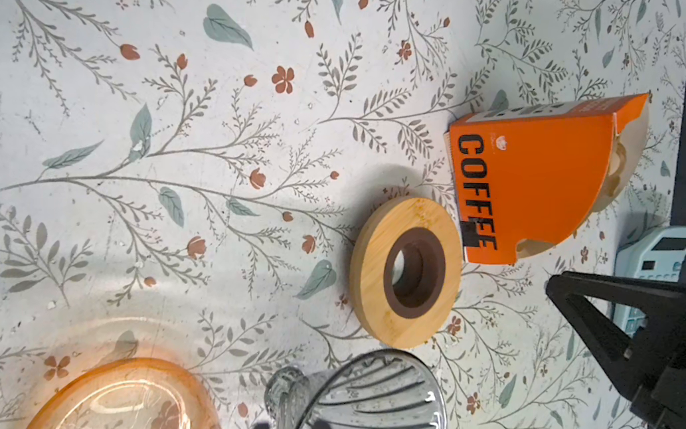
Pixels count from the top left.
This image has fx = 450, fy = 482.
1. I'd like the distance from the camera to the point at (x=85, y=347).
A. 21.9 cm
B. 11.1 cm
A
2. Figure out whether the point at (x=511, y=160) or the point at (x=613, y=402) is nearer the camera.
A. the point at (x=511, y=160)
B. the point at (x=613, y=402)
A
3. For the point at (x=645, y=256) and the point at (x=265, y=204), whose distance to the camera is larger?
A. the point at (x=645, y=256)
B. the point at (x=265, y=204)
A
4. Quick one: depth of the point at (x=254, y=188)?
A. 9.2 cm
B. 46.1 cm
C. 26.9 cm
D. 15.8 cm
C
